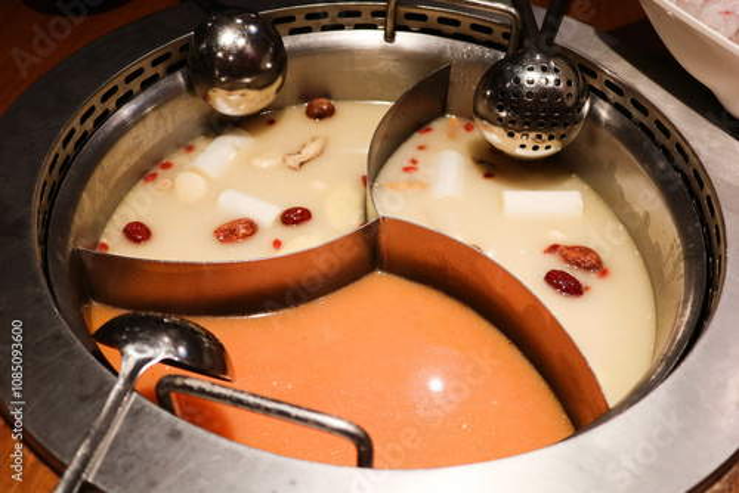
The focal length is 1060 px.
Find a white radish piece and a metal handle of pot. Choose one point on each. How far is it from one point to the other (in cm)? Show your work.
White radish piece: at (543, 202), depth ≈ 63.6 cm
Metal handle of pot: at (268, 411), depth ≈ 45.9 cm
Gap in the image plane ≈ 17.7 cm
Depth gap = 63.6 − 45.9 = 17.7 cm
Straight-line distance = √(gap in the image plane² + depth gap²) = √(17.7² + 17.7²) = 25.0 cm
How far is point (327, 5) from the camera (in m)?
0.66
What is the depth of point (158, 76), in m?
0.64
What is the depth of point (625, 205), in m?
0.62
